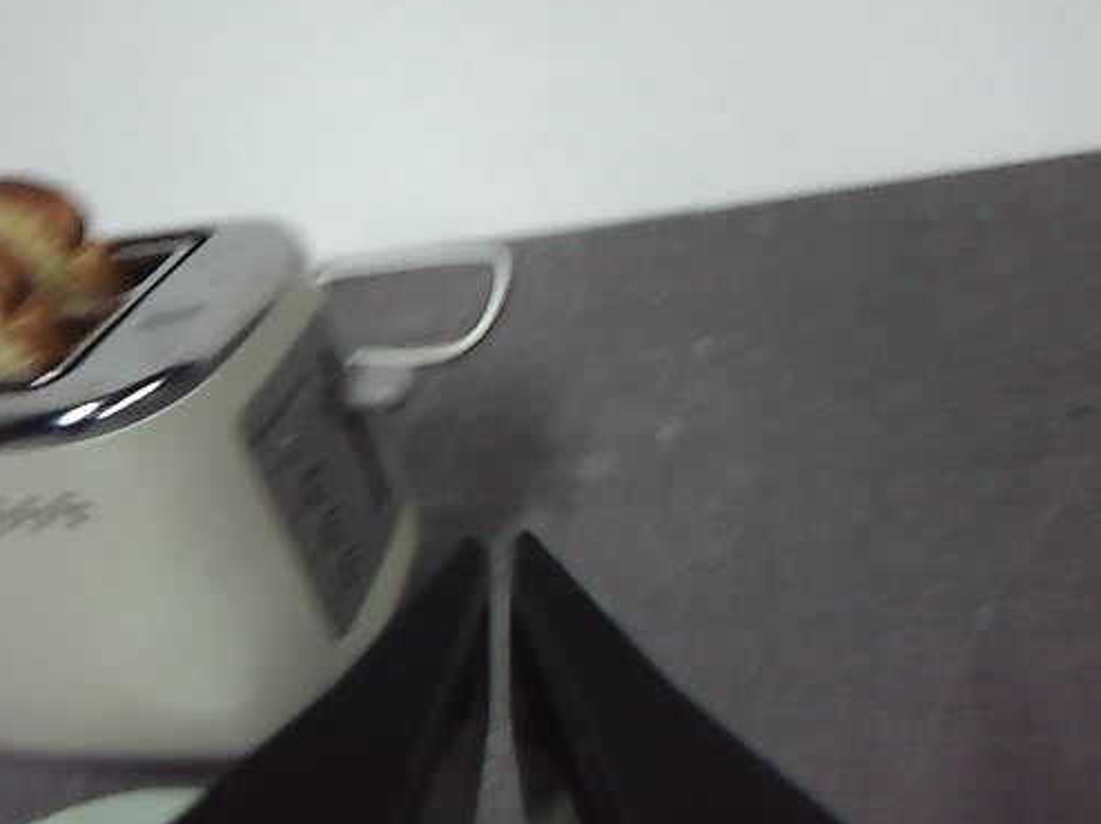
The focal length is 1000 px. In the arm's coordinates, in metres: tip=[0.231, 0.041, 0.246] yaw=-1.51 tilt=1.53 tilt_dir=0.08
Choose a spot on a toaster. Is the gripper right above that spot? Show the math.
Toaster: pixel (54, 575)
Going straight down, the gripper lands: below the image
Gap right in the image ≈ -0.181 m
Gap up in the image ≈ 0.173 m
Image right, in the arm's axes = (cos(yaw), sin(yaw)) = (cos(-1.51), sin(-1.51)) = (0.061, -0.998)
Image up, in the arm's axes = (-sin(yaw), cos(yaw)) = (0.998, 0.061)
Move = gap right · image right + gap up · image up = -0.181 · (0.061, -0.998) + 0.173 · (0.998, 0.061) = (0.162, 0.191) m
New position = tip + move = (0.231, 0.041) + (0.162, 0.191) = (0.393, 0.232) m
Length of the move = √(0.162² + 0.191²) = 0.250 m
Lined up (within 0.02 m)? 0.250 ≥ 0.02, so no
